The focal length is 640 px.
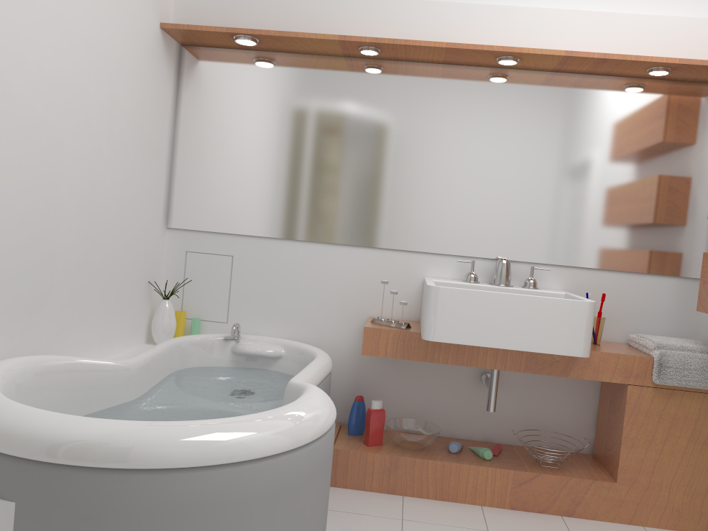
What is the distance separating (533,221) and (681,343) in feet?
2.66

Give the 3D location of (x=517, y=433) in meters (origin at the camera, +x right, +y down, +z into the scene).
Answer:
(0.73, 0.76, 2.86)

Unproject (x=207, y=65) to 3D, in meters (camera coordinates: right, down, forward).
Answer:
(-0.71, -0.97, 3.08)

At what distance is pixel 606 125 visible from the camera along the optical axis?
2928 millimetres

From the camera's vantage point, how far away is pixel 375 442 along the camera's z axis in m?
2.82

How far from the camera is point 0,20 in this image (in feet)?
5.84

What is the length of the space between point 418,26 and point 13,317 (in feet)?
6.65

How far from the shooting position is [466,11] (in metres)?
2.84

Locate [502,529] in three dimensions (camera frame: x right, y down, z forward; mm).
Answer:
(584, 1035, 2498)

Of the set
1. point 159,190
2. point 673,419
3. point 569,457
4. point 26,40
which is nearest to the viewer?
point 26,40

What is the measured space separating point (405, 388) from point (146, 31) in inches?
77.9

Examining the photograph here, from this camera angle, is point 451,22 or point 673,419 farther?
point 451,22

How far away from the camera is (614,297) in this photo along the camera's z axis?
9.72 ft

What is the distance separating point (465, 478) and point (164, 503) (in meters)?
1.69

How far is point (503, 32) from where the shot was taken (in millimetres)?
2827

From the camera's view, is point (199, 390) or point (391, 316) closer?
point (199, 390)

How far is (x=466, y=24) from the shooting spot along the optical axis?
9.32 ft

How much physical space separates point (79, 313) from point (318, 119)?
1395mm

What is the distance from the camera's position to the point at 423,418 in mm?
3067

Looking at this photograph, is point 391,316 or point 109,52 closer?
point 109,52

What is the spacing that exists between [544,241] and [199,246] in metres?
1.66

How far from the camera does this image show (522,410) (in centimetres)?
302

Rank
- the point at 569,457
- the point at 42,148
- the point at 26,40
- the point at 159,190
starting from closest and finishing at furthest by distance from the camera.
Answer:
the point at 26,40 < the point at 42,148 < the point at 569,457 < the point at 159,190
